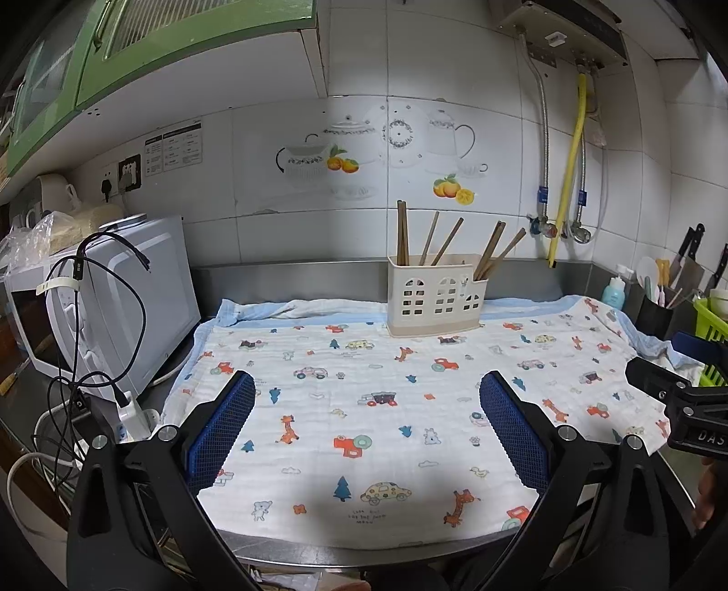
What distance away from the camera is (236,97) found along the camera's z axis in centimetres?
39.4

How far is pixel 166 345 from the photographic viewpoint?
16.28 inches

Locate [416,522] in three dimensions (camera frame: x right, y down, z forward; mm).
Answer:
(48, 223, 203)

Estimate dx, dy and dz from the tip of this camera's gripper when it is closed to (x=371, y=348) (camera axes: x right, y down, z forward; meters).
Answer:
(0.006, 0.061, 0.363)

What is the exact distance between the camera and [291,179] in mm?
536

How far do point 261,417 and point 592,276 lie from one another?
0.91 meters

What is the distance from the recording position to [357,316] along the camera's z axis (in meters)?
0.59

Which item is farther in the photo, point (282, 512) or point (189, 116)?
point (189, 116)

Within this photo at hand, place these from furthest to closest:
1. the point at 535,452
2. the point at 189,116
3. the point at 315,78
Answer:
the point at 189,116 → the point at 315,78 → the point at 535,452

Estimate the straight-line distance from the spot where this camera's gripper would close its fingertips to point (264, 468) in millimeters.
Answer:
239

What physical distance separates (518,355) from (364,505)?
377 millimetres

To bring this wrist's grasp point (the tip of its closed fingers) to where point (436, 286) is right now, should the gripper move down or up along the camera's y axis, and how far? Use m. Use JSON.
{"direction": "up", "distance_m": 0.049}

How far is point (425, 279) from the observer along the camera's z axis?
18.94 inches

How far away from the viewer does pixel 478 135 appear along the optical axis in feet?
1.71

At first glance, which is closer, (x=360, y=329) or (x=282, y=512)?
(x=282, y=512)

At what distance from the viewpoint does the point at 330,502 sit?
0.744 feet

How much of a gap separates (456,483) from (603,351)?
0.45 metres

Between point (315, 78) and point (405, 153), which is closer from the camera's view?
point (315, 78)

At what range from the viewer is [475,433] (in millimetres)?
309

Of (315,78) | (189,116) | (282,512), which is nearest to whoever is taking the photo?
(282,512)

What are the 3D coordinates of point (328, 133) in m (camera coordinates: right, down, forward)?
(-0.080, -0.329, 0.503)

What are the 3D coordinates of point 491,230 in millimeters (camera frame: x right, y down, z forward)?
(297, -153, 614)

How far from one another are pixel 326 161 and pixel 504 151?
410 mm

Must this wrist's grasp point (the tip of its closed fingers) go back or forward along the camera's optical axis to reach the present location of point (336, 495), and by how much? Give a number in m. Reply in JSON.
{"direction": "forward", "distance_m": 0.105}

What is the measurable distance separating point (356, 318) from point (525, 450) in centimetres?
52.1

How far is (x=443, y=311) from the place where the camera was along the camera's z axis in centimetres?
51.5

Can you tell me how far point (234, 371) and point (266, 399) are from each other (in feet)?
0.31
